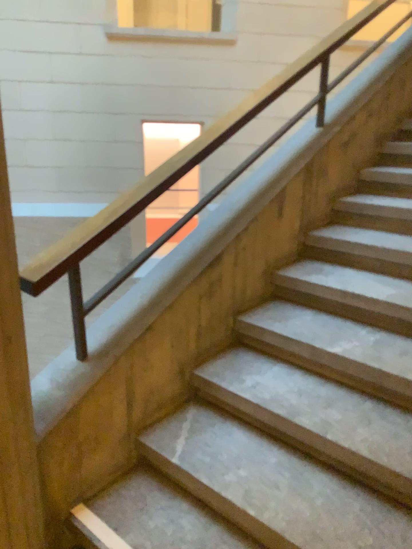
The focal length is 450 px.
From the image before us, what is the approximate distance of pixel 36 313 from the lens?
1961 millimetres

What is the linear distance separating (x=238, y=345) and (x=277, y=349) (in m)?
0.22

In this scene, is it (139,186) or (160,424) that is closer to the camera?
(139,186)

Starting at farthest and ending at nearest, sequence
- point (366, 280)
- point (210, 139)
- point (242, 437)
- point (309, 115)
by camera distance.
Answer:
1. point (309, 115)
2. point (366, 280)
3. point (210, 139)
4. point (242, 437)

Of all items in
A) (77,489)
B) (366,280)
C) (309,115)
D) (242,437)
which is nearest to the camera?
(77,489)

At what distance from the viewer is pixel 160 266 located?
6.54ft

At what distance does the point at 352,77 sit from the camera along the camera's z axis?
2926mm

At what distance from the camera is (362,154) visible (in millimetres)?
2951

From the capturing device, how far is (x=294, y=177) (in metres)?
2.34

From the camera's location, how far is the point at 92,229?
5.14ft

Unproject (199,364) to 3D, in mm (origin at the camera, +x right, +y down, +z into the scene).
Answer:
(-25, 433, 2021)

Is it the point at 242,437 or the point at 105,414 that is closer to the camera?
the point at 105,414

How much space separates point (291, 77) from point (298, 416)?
63.9 inches

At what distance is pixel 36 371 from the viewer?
166 centimetres

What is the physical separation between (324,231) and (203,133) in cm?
100

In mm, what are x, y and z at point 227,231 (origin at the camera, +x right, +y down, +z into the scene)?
(103, -170, 2072)

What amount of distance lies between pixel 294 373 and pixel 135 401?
0.70m

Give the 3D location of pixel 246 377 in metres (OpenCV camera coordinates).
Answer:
(0.18, 0.47, 1.91)

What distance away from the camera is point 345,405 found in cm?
174

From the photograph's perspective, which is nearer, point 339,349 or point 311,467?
point 311,467

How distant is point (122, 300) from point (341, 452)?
1.01 m

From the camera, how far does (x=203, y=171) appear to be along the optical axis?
204 cm

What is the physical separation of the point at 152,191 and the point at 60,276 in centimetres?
48
